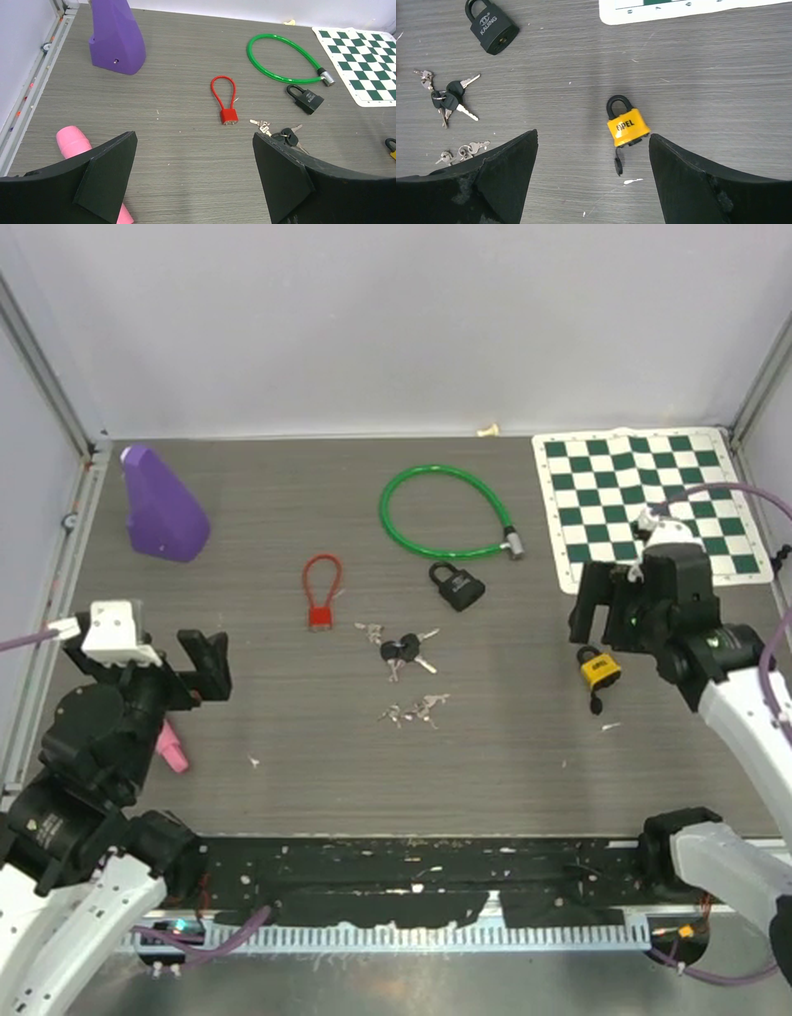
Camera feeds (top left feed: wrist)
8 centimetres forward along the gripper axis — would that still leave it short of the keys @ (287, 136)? yes
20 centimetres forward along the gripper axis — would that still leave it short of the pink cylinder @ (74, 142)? no
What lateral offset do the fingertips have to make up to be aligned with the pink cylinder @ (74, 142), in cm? 20.7 centimetres left
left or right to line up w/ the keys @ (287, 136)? right
